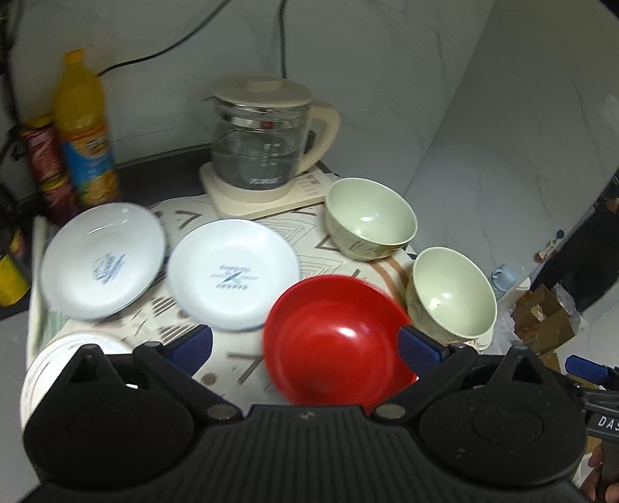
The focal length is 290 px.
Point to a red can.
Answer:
(45, 158)

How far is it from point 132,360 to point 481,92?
40.75 inches

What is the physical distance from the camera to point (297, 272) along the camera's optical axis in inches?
14.73

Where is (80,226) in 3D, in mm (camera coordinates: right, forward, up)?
(-343, 336, 48)

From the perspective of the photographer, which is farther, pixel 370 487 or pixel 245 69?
pixel 245 69

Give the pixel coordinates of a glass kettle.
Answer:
[267, 142]

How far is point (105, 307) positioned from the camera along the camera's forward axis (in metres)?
0.303

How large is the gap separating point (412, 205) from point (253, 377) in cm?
101.0

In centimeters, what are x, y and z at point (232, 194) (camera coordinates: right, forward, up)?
(-11.6, 43.5, 9.9)

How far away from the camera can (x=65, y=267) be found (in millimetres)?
308

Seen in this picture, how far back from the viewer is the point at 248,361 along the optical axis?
31.3 cm

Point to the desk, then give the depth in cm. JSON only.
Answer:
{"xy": [248, 359], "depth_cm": 31.3}

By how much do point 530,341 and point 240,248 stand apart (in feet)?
3.781

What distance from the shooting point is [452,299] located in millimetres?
418

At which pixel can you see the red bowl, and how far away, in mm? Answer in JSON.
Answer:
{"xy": [337, 332], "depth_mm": 331}

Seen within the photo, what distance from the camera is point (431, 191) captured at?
1.006 meters

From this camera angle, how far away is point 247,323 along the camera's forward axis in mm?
338

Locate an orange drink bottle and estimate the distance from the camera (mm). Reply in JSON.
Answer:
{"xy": [82, 128], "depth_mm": 266}

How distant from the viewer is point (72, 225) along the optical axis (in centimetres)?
32.7

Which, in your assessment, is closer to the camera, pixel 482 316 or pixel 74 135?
pixel 74 135

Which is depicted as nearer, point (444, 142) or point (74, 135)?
point (74, 135)

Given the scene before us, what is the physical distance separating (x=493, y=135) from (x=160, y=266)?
3.139 ft
